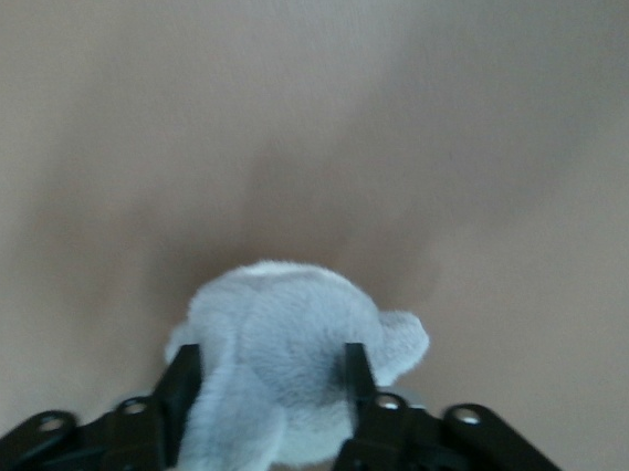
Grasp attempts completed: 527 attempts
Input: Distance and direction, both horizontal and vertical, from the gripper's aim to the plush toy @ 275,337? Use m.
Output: right: 0.002 / up: 0.014
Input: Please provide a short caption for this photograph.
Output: A pale, fuzzy plush toy is positioned between two black gripper fingers above a plain beige surface.
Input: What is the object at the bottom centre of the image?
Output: It is a soft, light grey-blue plush toy.
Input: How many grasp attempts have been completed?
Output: 527 attempts
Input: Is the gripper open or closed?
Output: The gripper is open, with a clear gap between its two fingers.
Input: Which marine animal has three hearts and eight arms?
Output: The octopus
